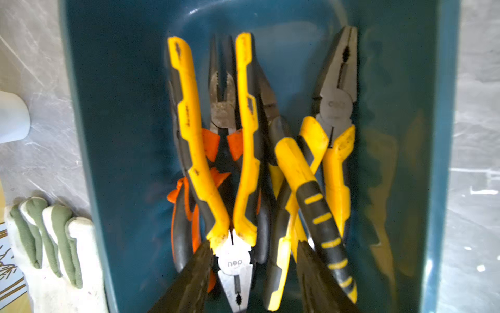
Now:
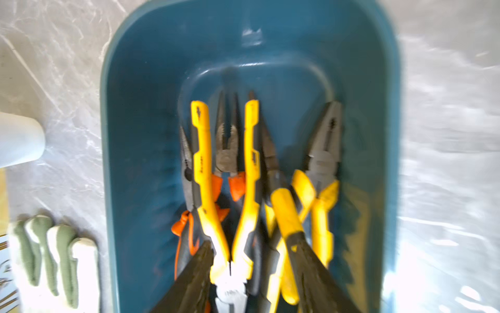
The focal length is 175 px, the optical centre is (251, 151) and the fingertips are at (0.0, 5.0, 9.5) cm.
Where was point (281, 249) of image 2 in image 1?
[290, 207]
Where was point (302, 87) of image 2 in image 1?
[307, 18]
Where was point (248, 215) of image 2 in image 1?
[248, 173]
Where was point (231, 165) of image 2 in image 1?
[229, 120]
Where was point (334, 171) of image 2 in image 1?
[350, 114]
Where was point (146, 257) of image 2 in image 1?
[139, 226]
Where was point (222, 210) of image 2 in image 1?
[222, 173]
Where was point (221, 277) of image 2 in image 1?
[222, 247]
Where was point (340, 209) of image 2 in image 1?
[359, 158]
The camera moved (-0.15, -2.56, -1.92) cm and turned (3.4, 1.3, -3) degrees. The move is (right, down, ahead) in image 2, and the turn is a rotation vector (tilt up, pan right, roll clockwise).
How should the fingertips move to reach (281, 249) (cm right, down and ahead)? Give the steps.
Same point in image 1: (290, 207)
Lens distortion: small, but non-square pixels can throw off triangulation
Depth by eye: about 12.6 cm
Right of the camera: about 2.1 cm
Down from the camera: about 6.6 cm
Offset = (right, down, depth) - fingertips = (2.1, 6.6, 12.6) - (0.0, 5.0, 9.5) = (2.1, 1.6, 3.1) cm
Between the fingers? no
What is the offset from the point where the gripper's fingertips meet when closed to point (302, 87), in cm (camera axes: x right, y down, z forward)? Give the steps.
Same point in image 1: (307, 18)
Lens distortion: small
With the camera's turn undone = (307, 18) rotated by (-3.4, -1.3, 3) degrees = (307, 37)
Shift in y = 37 - 87 = -50 px
Pixels from centre = 37 - 151 = -114 px
Depth = (focal length * move down - pixels from centre * move ahead) / shift = (175 * (-2.56) - (-114) * (-1.92)) / (-50) = (-448 - 218.88) / (-50) = -666.88 / (-50) = 13.3 cm
Right of the camera: about 3.8 cm
Down from the camera: about -4.6 cm
Offset = (right, down, depth) - fingertips = (3.8, -4.6, 13.3) - (0.0, 5.0, 9.5) = (3.8, -9.6, 3.8) cm
Between the fingers? no
